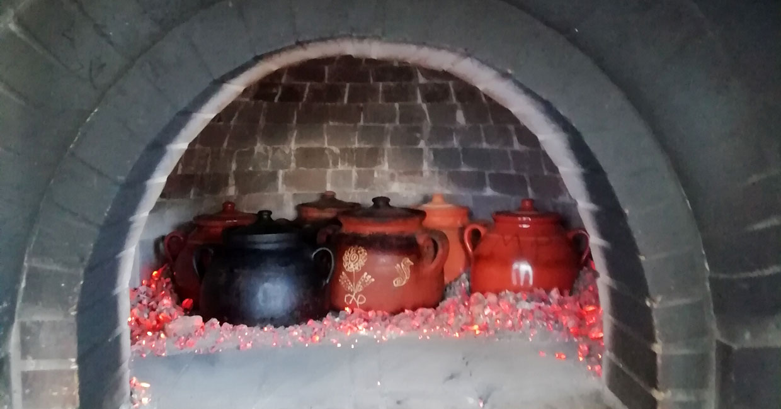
Prompt: In the actual world, the pot lid at 383,212 is how far from the red clay pot at 387,259?
[A] 0.06 metres
[B] 0.04 metres
[C] 0.11 metres
[D] 0.02 metres
Response: [C] 0.11 metres

Prompt: Between the spot at pixel 471,28 and the ceramic pot at 266,275, how much farther out is the latter?
[A] 0.27 metres
[B] 0.47 metres
Response: [B] 0.47 metres

Prompt: Determine whether the pot lid at 383,212 is positioned at a distance of less than 3 metres from the camera.
[A] Yes
[B] No
Response: [A] Yes

